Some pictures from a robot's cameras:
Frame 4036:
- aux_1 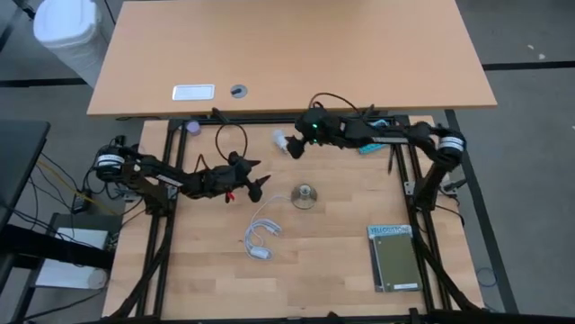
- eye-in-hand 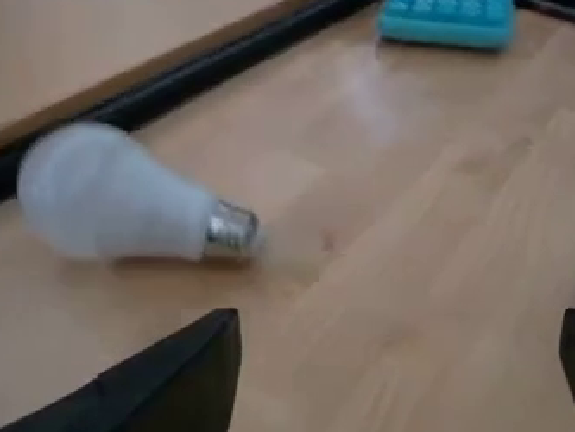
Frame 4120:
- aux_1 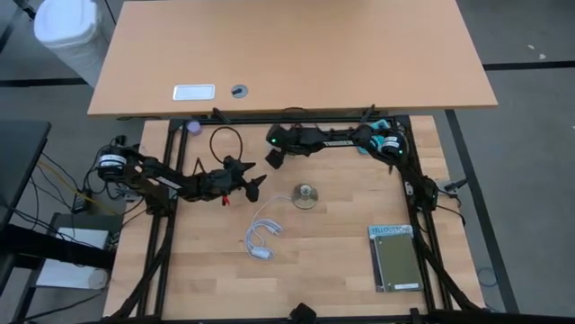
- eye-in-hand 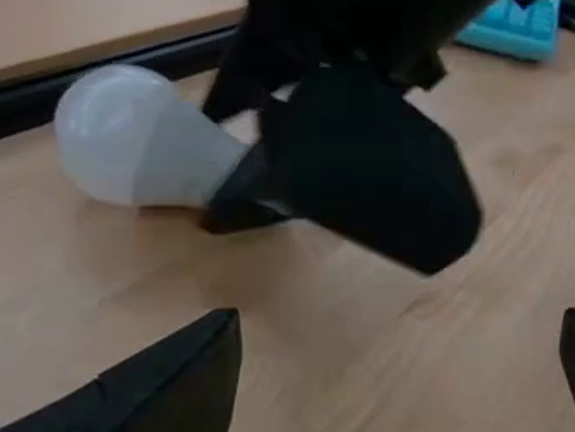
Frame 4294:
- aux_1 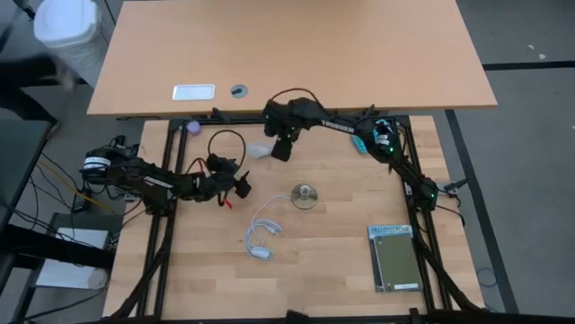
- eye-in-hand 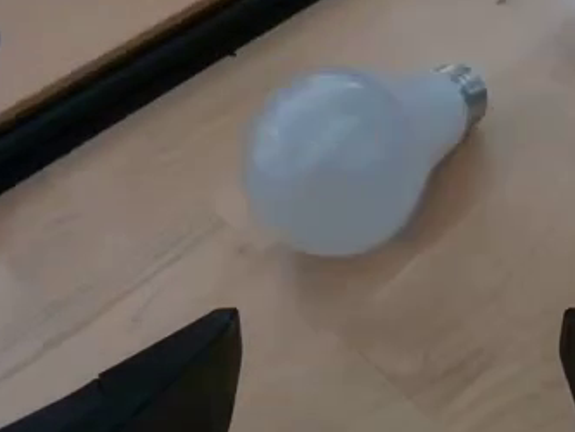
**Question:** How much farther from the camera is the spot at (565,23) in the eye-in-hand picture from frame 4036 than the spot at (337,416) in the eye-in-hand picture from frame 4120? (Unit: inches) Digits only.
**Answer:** 12.4

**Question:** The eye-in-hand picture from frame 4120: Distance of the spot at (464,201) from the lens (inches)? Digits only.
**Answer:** 5.6

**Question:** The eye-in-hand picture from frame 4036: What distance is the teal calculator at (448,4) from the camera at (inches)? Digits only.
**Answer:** 17.6

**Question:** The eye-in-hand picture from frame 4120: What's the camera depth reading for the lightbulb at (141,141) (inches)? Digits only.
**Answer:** 9.3

